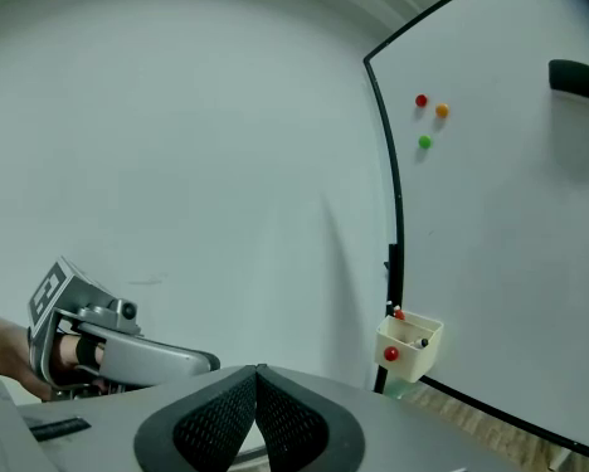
What is the true 3D distance from the point at [321, 281] to the cream tray at pixel [410, 340]?
A. 12cm
B. 49cm
C. 97cm
D. 24cm
B
What is the true 3D distance from the point at [365, 295] to the point at [126, 286]?
A. 200cm
B. 104cm
C. 54cm
D. 384cm
B
What is the true 3D distance from the point at [186, 283] to the point at [191, 316]?
A. 29cm
B. 7cm
C. 18cm
D. 12cm
D
What is the true 3D distance from the point at [370, 303] to the point at [251, 271]?
A. 39cm
B. 68cm
B
How far back from the lens is the cream tray at pixel [410, 340]?
A. 34cm
B. 68cm
C. 17cm
A
Along the viewing direction, how far away is the point at [126, 286]?
A. 21cm
B. 95cm
C. 45cm
C
From where this photo was taken, how far away is the point at [321, 281]?
A. 45cm
B. 81cm
B
